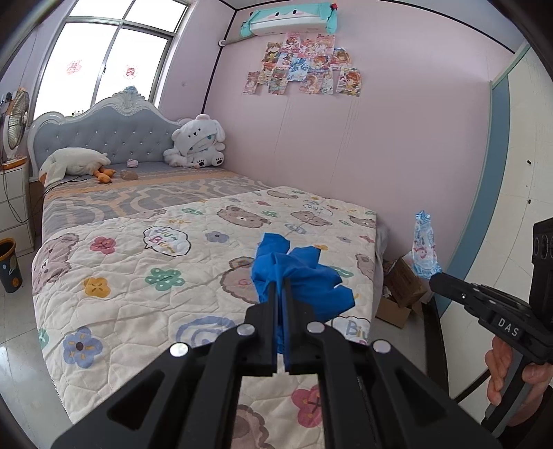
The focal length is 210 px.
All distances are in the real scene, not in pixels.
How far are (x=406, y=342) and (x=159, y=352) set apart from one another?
1.49m

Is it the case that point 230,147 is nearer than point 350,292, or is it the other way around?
point 350,292

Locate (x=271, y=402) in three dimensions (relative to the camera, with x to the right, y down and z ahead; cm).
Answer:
(-0.8, 24.1, 23.7)

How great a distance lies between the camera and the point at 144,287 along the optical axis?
38.0cm

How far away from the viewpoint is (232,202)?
1097 millimetres

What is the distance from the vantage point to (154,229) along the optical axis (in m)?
0.62

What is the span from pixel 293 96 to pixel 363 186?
1062mm

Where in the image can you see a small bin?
[9, 266]

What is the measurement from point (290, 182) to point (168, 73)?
1.89 meters

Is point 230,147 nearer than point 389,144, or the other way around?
point 389,144

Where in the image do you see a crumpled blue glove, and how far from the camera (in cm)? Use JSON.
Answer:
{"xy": [299, 275], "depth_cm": 13.4}

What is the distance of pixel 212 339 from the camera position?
0.32 metres

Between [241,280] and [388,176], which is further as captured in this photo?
[388,176]

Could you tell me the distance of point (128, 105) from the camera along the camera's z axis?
137.9 centimetres

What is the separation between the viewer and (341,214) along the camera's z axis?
4.708ft

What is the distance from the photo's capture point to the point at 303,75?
1568mm

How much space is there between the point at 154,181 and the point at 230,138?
1.16m

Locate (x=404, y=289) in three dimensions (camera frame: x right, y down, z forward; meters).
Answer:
(0.902, 0.384, 1.272)

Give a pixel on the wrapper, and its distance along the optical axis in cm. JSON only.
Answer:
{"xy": [424, 247], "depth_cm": 17.5}

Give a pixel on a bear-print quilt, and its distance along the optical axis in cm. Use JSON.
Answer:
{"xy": [156, 263], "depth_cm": 47.3}

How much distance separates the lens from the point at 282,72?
1.65m
